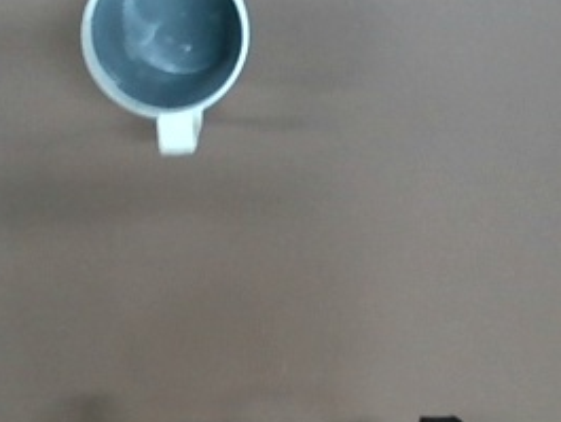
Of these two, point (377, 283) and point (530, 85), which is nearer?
point (530, 85)

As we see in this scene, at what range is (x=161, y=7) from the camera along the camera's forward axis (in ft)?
1.573

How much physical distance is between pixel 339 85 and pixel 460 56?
7.5 cm

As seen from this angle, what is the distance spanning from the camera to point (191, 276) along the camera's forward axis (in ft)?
1.785

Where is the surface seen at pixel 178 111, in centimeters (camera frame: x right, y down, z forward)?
(-5.4, -5.3, 43.0)

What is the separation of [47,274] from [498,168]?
0.300m

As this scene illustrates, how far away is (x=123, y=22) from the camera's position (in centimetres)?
48.0

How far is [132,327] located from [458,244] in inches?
8.74

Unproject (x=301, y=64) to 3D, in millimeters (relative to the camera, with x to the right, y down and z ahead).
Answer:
(13, -90, 497)

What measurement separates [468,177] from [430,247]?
0.052 metres

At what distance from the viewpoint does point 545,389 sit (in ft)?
1.883

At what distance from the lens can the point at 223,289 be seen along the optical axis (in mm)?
547

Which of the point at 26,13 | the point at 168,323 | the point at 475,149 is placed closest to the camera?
the point at 26,13

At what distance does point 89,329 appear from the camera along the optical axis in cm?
55.7

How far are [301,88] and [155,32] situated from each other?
9.5cm

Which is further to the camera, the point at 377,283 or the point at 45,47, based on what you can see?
the point at 377,283

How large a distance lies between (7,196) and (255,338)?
18.9 cm

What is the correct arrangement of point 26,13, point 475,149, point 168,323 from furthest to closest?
1. point 168,323
2. point 475,149
3. point 26,13

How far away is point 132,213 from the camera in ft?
1.734

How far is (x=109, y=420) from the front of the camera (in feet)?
1.905

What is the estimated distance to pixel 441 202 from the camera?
1.734 ft

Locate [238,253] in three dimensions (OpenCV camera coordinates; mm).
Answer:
(-28, 27, 539)
